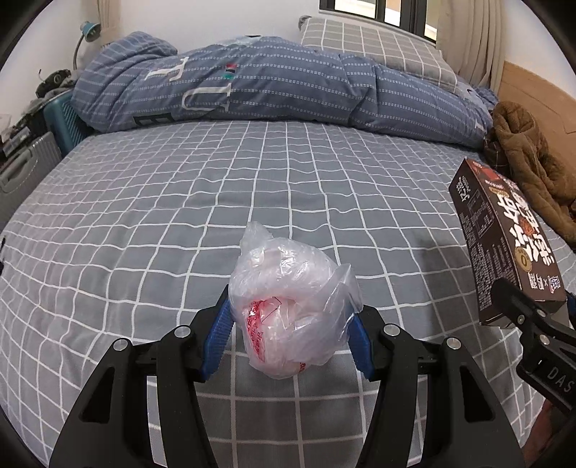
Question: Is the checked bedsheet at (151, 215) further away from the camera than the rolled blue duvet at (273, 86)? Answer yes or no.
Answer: No

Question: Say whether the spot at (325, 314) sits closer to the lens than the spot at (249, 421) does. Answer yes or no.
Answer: Yes

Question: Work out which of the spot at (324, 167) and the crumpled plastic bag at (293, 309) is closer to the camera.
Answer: The crumpled plastic bag at (293, 309)

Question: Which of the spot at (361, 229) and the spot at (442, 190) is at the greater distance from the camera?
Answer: The spot at (442, 190)

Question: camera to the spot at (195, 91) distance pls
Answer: About 47.5 cm

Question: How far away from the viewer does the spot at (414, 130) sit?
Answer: About 53.8 cm

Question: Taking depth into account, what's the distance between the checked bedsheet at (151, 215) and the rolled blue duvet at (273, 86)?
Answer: About 43.2 cm

